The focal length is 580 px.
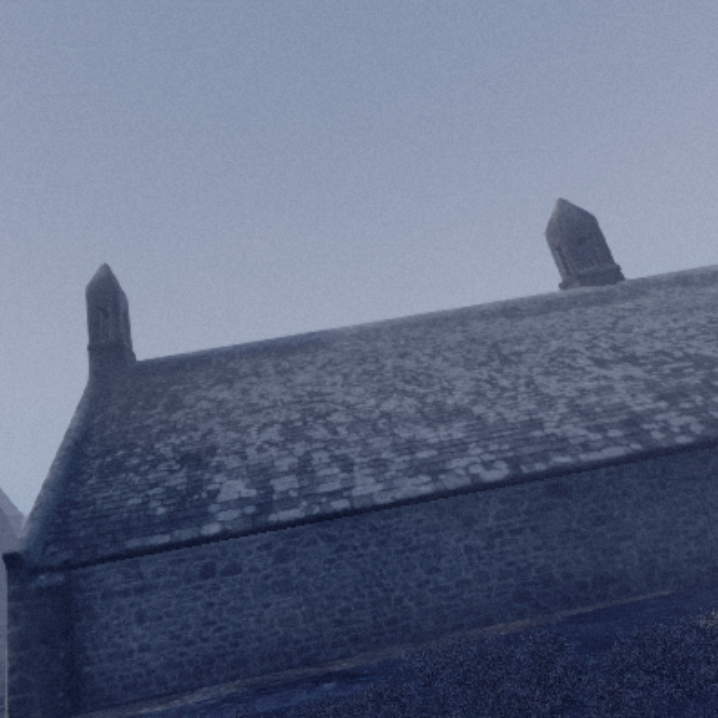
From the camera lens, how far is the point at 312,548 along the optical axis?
45.6ft

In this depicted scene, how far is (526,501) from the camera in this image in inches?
587

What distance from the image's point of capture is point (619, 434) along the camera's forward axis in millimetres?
16086

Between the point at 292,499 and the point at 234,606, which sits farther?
the point at 292,499

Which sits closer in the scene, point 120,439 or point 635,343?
point 120,439

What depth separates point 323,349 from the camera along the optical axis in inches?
824

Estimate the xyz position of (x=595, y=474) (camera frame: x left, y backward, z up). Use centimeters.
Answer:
(-546, -1534, -264)

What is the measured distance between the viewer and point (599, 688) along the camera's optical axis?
8.43 metres

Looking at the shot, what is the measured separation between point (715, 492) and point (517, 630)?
610 centimetres

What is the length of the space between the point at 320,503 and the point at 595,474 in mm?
6627

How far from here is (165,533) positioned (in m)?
13.5

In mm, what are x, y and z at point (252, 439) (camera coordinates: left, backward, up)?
(3061, -16379, -2238)

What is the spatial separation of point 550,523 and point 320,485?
5.36 metres

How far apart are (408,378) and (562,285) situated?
393 inches

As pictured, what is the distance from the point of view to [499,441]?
52.4 ft

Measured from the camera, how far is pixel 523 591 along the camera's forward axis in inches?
566

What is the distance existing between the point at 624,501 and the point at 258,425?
9.30 m

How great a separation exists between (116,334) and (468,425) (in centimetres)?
1236

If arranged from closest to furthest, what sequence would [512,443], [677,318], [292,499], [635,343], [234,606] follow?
[234,606] → [292,499] → [512,443] → [635,343] → [677,318]

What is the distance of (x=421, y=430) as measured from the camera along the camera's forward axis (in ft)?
54.1

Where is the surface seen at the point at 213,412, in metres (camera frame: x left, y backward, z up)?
(4.54, -17.58, -1.63)

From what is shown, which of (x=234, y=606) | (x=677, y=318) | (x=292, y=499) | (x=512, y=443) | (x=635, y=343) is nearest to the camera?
(x=234, y=606)
